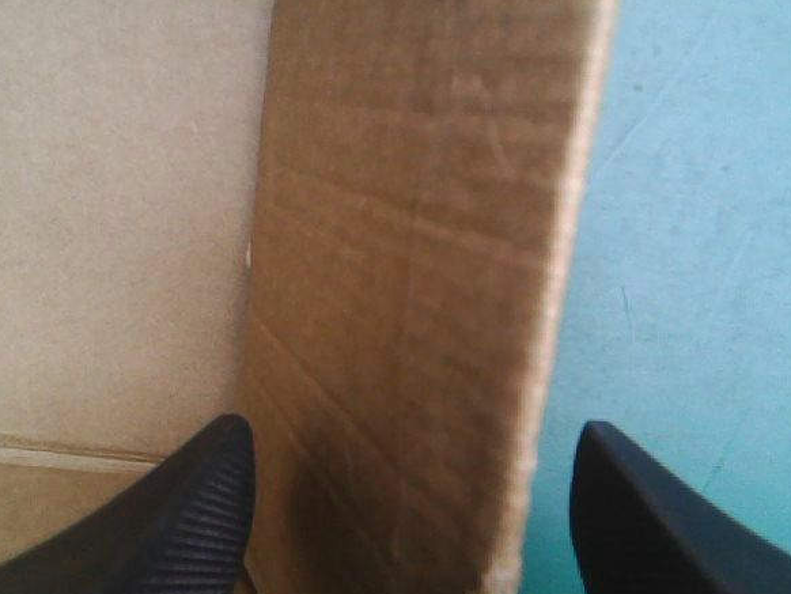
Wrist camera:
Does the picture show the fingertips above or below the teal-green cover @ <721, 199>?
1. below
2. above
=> 1
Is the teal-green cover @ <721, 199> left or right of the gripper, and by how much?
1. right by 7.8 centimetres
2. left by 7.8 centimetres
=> 1
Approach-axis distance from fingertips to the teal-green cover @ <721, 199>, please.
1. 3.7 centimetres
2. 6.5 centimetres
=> 2
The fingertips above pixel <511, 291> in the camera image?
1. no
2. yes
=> 1
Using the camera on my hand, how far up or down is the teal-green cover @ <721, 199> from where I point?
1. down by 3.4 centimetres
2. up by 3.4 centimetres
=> 2
